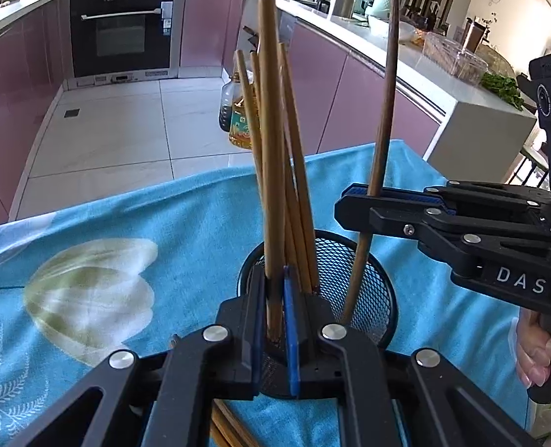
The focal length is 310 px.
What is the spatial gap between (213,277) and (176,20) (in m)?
2.090

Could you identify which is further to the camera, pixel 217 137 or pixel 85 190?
pixel 217 137

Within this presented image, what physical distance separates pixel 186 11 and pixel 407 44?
156.3cm

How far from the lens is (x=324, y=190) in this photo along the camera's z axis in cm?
35.5

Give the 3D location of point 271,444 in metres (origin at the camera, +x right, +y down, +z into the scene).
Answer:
(-0.002, 0.156, 0.172)

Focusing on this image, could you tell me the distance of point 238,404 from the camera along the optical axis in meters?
0.189

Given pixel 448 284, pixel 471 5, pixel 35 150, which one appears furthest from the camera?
pixel 471 5

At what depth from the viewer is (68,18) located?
4.252 ft

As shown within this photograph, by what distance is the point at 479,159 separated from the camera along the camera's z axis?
27.97 inches

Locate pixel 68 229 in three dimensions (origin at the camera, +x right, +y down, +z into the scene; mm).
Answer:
(-192, 10, 236)

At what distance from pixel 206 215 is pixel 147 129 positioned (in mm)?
1500

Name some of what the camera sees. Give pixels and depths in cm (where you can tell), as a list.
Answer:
- mesh holder (377, 297)
- worktop (95, 223): 25.1 cm

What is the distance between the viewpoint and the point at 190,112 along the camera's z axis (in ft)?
5.677

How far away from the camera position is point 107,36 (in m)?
1.549

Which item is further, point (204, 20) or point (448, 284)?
point (204, 20)

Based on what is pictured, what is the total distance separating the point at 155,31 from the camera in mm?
1670

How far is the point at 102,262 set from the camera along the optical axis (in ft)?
0.773

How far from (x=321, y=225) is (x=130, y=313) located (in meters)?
0.204
